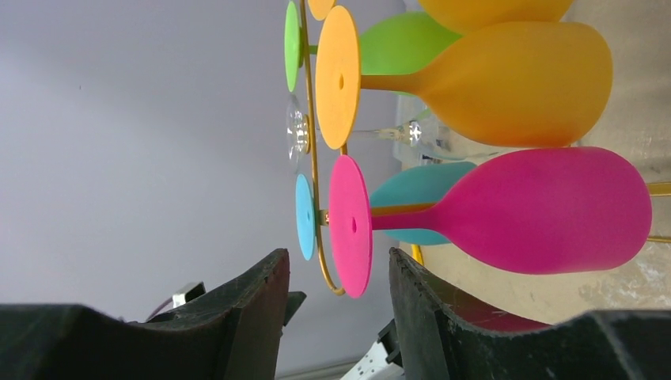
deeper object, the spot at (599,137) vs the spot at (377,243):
the spot at (377,243)
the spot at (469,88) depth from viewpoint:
20 centimeters
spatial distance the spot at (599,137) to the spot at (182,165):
75 centimeters
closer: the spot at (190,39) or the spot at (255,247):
the spot at (190,39)
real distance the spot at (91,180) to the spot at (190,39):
37 centimeters
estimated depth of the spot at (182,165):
76 centimeters
